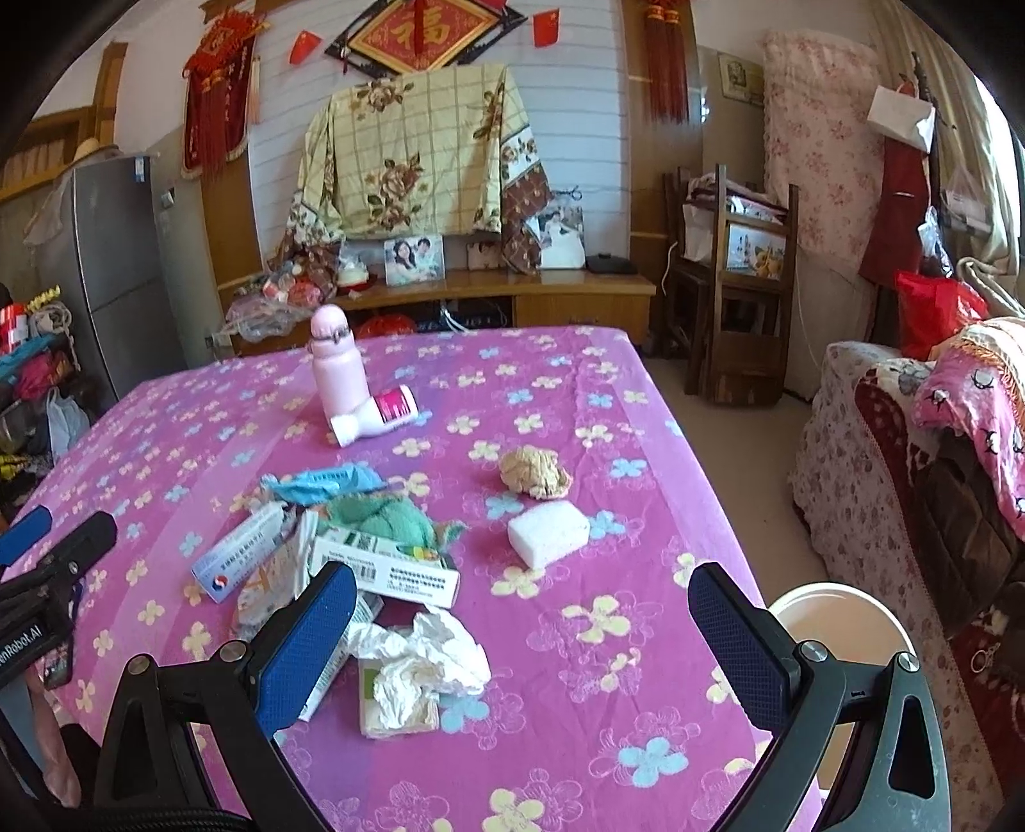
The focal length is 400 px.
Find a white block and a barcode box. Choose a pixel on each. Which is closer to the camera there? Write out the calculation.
White block: pixel (553, 530), depth ≈ 31.2 cm
Barcode box: pixel (385, 567), depth ≈ 25.0 cm
Compare the depths: 25.0 < 31.2
Answer: barcode box
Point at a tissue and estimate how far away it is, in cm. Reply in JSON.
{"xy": [439, 656], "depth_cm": 20.4}
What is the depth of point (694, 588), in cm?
10.2
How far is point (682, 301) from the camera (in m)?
1.541
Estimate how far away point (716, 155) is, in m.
1.237
